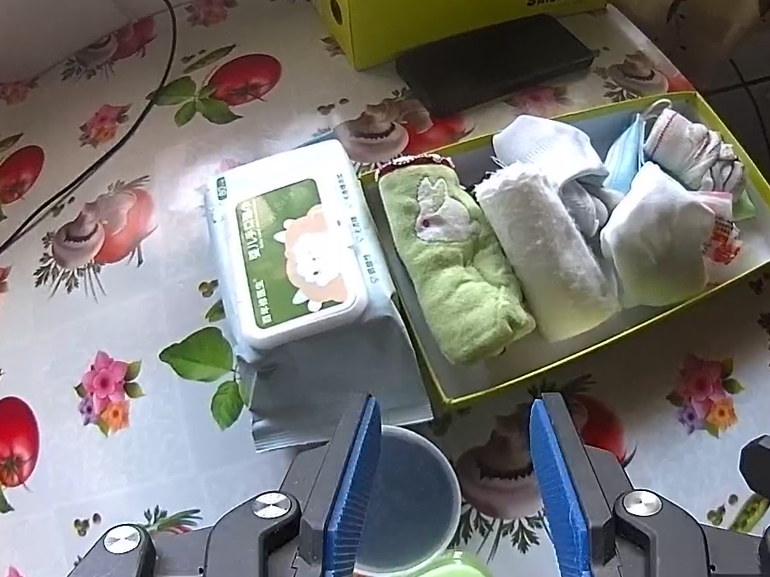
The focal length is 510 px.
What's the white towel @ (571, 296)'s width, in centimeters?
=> about 4 centimeters
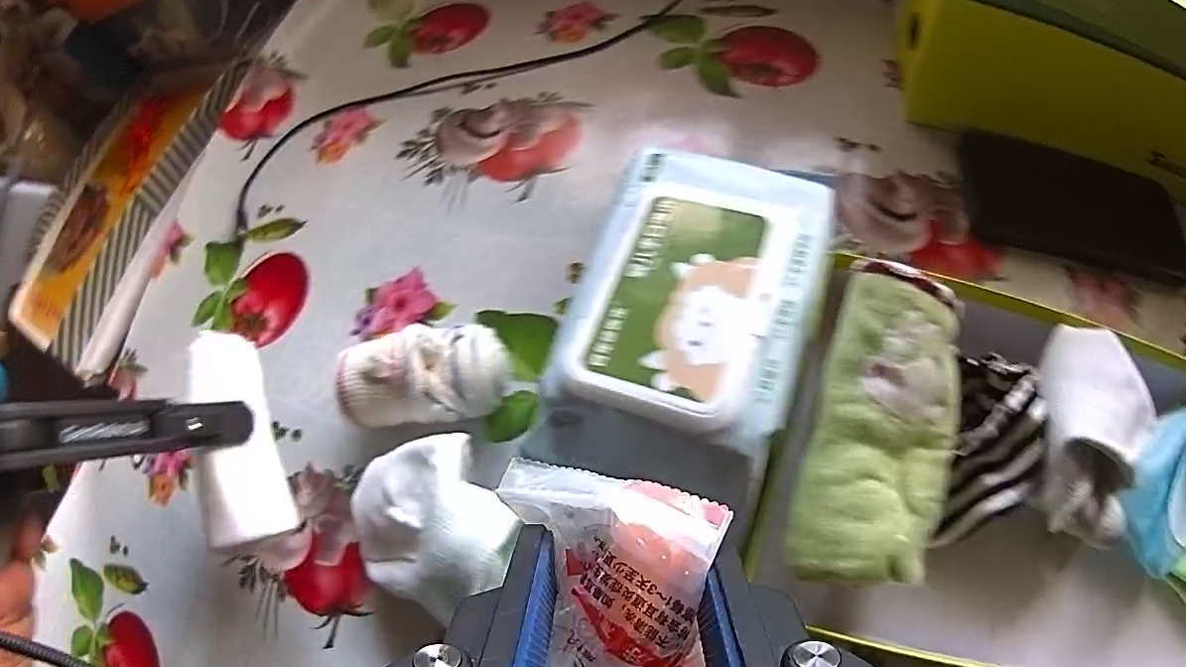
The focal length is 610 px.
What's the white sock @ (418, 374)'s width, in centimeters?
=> about 4 centimeters
